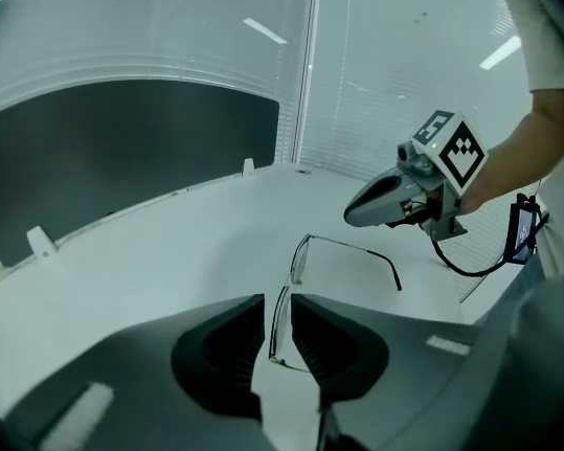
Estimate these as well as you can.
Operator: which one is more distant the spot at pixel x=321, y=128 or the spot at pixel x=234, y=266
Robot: I think the spot at pixel x=321, y=128.
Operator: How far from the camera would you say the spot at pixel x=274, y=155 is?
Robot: About 605 mm.
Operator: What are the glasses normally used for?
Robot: They are worn over the eyes, usually to help someone see more clearly.
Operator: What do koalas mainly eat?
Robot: Eucalyptus leaves
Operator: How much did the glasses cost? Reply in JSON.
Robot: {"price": null, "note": "The price can't be told from the photo."}
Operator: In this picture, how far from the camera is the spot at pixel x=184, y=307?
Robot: I'd estimate 146 mm.
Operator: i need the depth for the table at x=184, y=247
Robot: The depth is 216 mm.
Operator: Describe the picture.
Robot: A gripper with dark fingertips reaches toward a pair of glasses on a white table, while a person at the right holds another gripper device with black-and-white markers on it.
